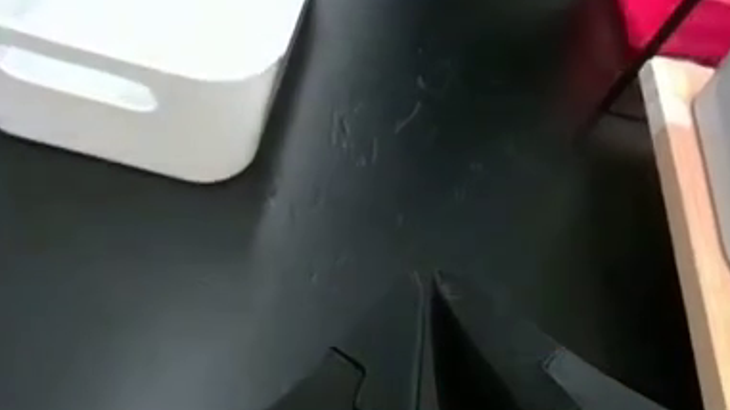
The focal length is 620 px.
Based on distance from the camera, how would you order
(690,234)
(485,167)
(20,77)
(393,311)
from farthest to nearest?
1. (485,167)
2. (690,234)
3. (20,77)
4. (393,311)

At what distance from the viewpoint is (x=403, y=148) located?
314mm

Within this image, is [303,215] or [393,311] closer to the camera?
[393,311]

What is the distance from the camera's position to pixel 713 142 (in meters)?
0.287

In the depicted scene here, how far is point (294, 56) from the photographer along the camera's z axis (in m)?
0.332

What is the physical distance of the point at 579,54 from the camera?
1.245 feet

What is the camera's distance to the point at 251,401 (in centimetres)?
23.8

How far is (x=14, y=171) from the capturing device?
266 mm

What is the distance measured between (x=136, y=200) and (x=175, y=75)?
0.262 feet

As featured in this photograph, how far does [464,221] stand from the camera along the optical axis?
0.299 m

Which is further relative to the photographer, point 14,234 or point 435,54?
point 435,54

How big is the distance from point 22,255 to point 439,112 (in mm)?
206

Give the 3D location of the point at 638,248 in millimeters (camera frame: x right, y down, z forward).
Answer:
(139, 22, 312)

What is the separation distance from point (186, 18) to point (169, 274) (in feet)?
0.472

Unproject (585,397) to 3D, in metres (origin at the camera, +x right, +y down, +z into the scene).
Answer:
(0.023, 0.020, 0.064)

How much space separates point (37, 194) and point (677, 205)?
0.916ft

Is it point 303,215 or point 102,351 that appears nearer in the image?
point 102,351

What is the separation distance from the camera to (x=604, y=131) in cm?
35.0

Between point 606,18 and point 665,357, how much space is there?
22.8 centimetres

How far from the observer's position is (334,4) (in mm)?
358

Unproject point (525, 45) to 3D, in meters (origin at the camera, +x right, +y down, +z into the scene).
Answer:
(0.097, -0.096, 0.374)

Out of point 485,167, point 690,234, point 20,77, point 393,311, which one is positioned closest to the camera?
point 393,311

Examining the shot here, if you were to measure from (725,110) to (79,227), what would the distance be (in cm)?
28.8
